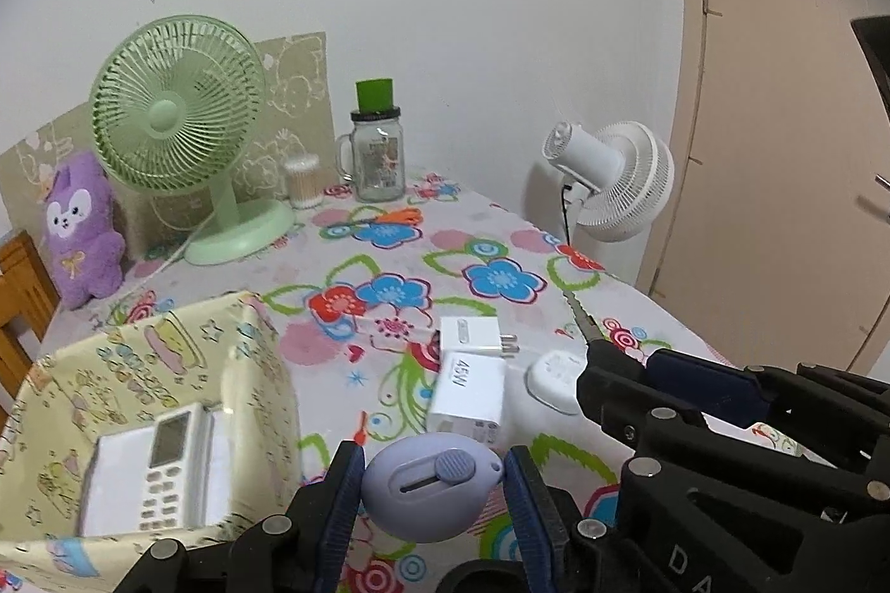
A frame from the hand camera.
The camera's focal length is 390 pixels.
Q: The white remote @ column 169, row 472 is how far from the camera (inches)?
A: approximately 7.7 inches
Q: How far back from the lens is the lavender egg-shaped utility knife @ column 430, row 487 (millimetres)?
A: approximately 111 millimetres
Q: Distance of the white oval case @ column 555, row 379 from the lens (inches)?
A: approximately 10.3 inches
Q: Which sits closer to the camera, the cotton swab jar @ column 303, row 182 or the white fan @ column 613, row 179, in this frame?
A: the cotton swab jar
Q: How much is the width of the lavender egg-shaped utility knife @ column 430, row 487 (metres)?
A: approximately 0.037 metres
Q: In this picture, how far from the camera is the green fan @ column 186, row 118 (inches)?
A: approximately 11.1 inches
